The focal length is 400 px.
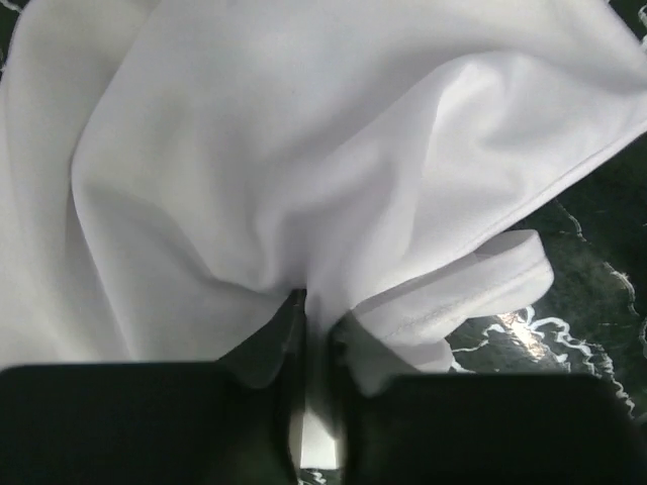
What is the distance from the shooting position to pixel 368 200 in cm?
14.2

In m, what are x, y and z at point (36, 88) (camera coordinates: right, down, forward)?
(-0.099, -0.054, 0.134)

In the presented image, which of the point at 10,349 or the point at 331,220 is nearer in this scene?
the point at 331,220

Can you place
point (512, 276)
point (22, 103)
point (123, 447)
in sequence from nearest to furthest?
point (123, 447) < point (22, 103) < point (512, 276)

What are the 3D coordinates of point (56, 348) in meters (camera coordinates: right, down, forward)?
(-0.121, 0.046, 0.175)

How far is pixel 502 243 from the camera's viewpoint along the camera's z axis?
170 mm

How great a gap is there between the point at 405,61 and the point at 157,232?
0.386 ft

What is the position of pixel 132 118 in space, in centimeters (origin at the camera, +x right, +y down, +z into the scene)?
(-7.0, -4.7, 14.3)

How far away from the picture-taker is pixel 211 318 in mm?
164

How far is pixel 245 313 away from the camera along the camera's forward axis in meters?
0.164

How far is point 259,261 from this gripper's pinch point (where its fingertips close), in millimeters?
29

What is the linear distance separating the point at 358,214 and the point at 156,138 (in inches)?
3.20

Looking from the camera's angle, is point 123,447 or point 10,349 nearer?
point 123,447

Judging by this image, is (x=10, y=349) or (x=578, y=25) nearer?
(x=578, y=25)

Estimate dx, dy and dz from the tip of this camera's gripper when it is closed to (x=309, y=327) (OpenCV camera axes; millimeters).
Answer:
(-3, 7, -23)

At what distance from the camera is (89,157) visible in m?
0.144

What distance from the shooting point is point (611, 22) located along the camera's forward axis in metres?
0.148

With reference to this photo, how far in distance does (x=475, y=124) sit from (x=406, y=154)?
0.031 meters

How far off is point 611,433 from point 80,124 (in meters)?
0.168

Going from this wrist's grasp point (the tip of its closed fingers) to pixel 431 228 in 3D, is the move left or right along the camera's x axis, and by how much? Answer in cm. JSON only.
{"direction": "right", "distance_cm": 4.2}

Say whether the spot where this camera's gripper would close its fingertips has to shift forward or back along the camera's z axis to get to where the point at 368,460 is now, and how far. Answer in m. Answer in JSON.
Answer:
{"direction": "back", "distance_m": 0.090}

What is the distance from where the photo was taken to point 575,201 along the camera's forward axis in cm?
19.3

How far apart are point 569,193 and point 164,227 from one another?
0.187 meters

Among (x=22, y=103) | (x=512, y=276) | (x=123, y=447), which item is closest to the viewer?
(x=123, y=447)

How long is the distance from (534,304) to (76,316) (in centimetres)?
23.1

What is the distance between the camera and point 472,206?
151mm

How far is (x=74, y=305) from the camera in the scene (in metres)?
0.169
